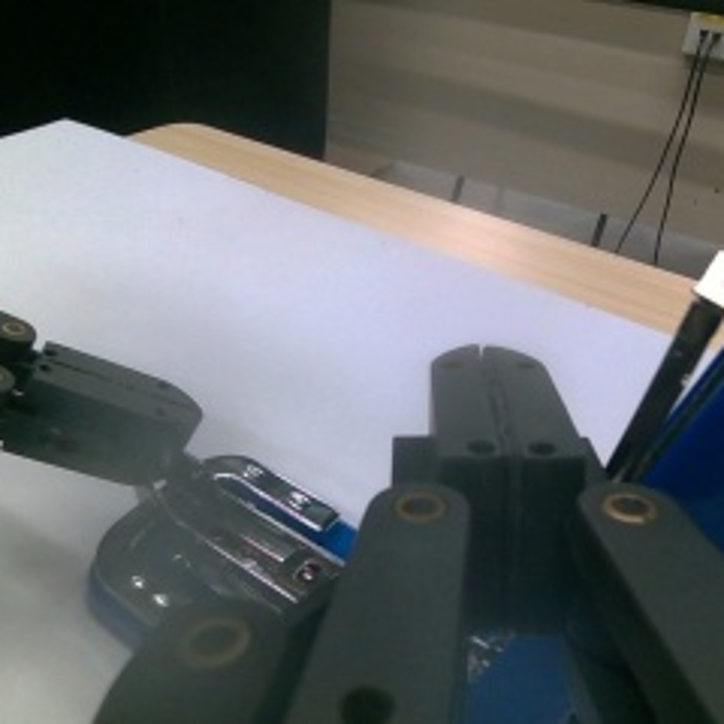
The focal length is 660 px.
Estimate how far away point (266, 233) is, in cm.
34.4
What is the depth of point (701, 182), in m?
1.264
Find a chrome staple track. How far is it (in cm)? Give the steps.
Position in the image: (245, 505)
Edges: (187, 566), (314, 497)
Span in pixels = √((314 − 187)² + (566 − 497)²) = 145 px
Actual span ≈ 3.7 cm
Depth = focal length × actual span ÷ span in pixels = 660 × 3.7 ÷ 145 = 16.8 cm
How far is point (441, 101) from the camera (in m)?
1.407
